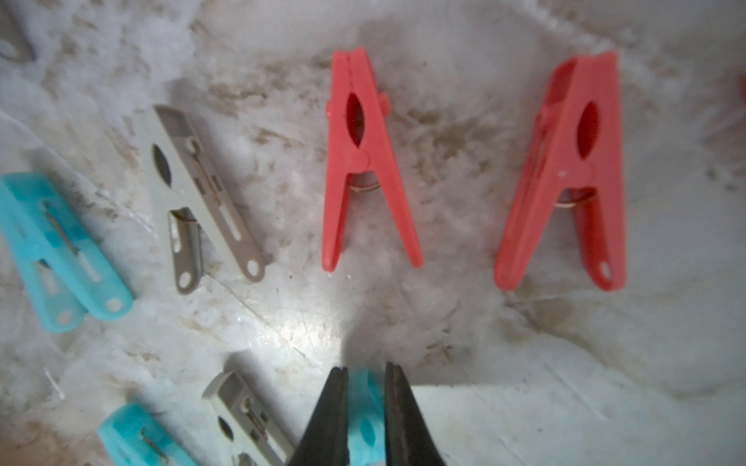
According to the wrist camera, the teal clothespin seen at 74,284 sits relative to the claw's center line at 3.2 cm up.
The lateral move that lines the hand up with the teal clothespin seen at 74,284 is 10.4 cm to the left.
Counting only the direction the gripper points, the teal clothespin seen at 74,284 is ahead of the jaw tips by 1.1 cm.
